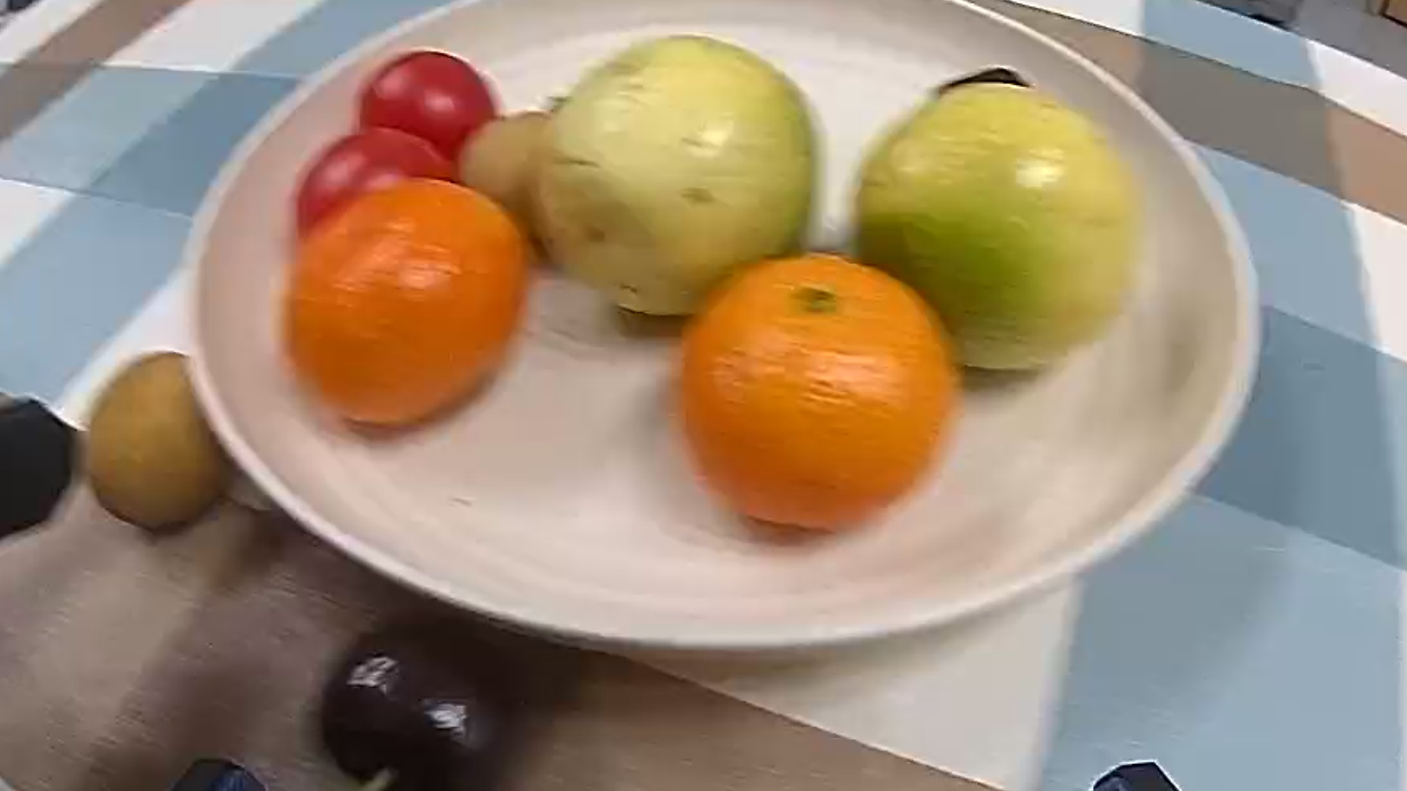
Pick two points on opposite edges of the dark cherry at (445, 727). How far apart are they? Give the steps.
True span ≈ 2.9 cm
Opposite edges: (349, 648), (499, 772)
Span in the image = √((499 - 349)² + (772 - 648)²) = 195 px
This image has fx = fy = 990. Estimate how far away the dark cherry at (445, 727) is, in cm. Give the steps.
Depth = focal length × true span / span in the image = 990 × 2.9 / 195 = 14.7 cm
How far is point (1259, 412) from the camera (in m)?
0.194
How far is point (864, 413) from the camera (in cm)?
14.8
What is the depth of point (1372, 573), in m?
0.168
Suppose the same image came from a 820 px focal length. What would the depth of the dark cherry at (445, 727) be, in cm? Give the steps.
Depth = focal length × true span / span in the image = 820 × 2.9 / 195 = 12.2 cm
